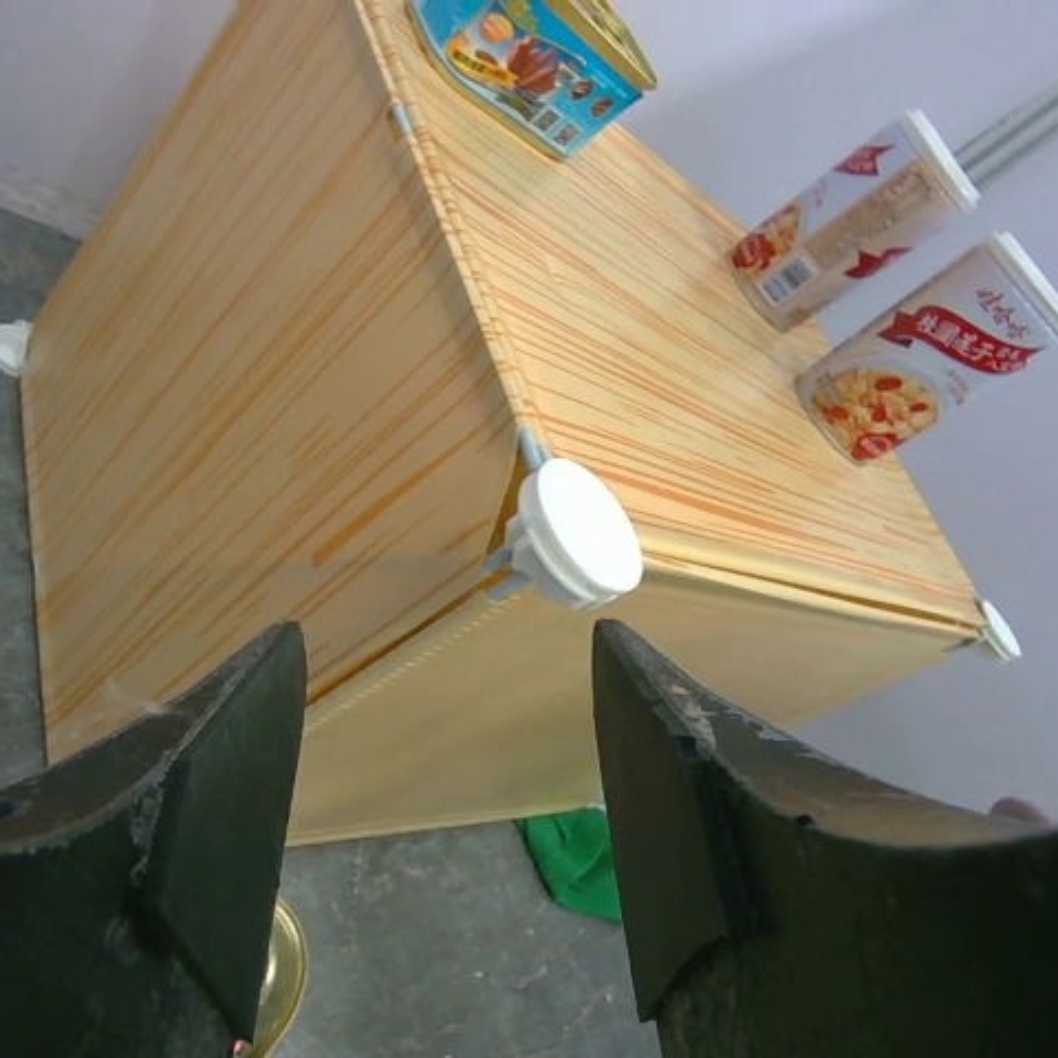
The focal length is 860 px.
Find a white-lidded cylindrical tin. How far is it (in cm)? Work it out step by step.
Location: (970, 329)
Opposite edges: (902, 301), (965, 400)
Apparent size = √((965 - 902)² + (400 - 301)²) = 117 px
Physical size ≈ 6.1 cm
Depth = focal length × physical size / apparent size = 860 × 6.1 / 117 = 44.8 cm
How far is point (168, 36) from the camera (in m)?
0.512
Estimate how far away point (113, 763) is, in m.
0.087
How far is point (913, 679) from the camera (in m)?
0.799
